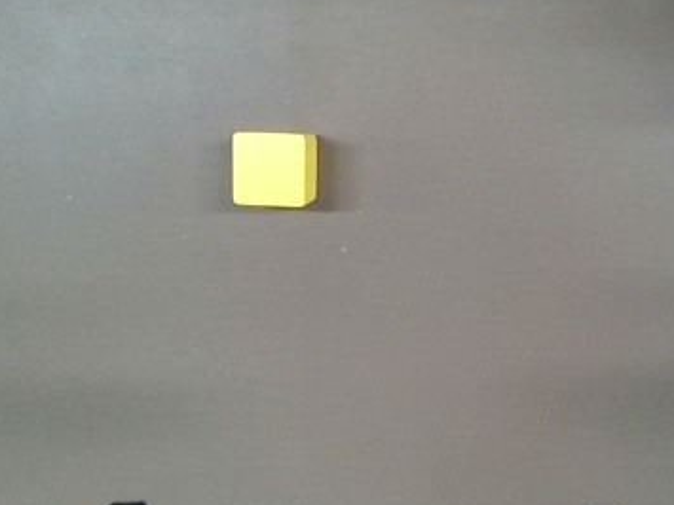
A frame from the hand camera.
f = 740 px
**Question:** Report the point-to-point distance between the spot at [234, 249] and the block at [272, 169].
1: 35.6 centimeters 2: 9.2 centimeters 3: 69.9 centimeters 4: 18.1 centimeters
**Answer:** 2

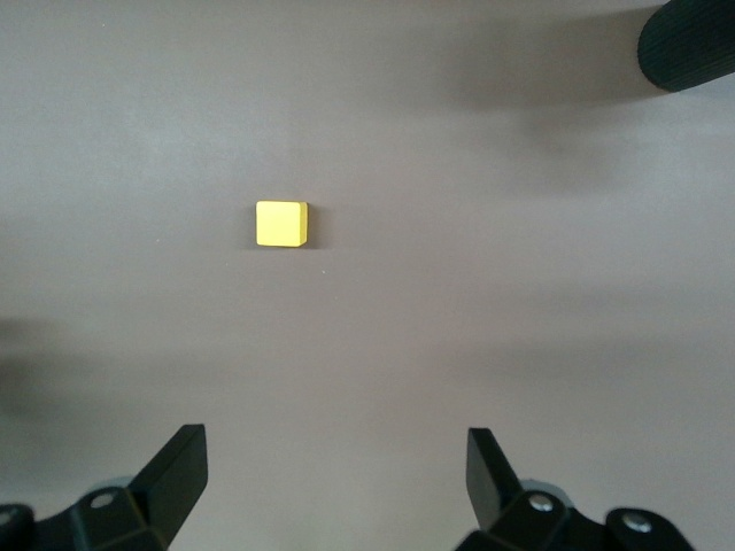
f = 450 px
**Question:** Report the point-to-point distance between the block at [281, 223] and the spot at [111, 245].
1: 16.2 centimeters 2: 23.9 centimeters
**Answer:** 2

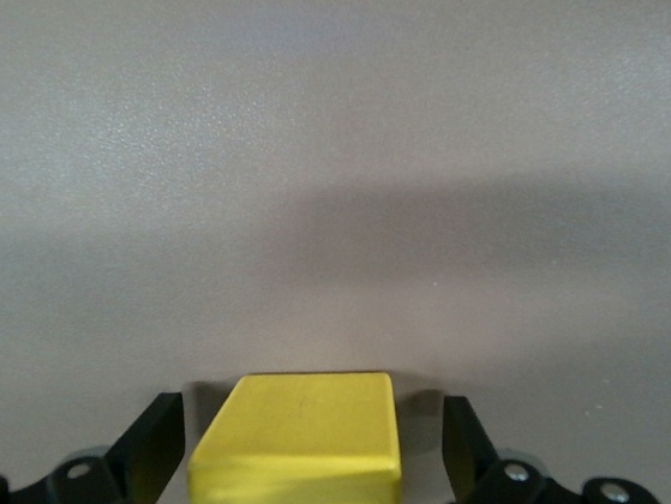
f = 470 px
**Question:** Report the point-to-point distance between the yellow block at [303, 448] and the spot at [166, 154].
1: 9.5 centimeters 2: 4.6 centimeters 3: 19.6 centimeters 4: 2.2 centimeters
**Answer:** 1

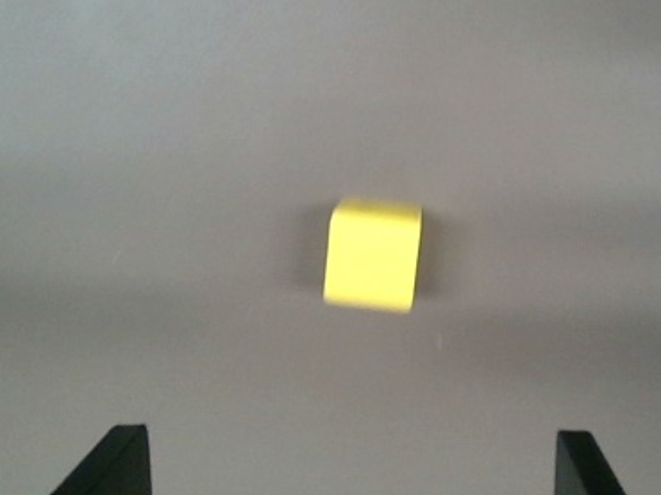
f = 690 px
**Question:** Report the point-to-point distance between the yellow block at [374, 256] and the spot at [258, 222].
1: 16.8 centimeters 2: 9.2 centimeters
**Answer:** 2

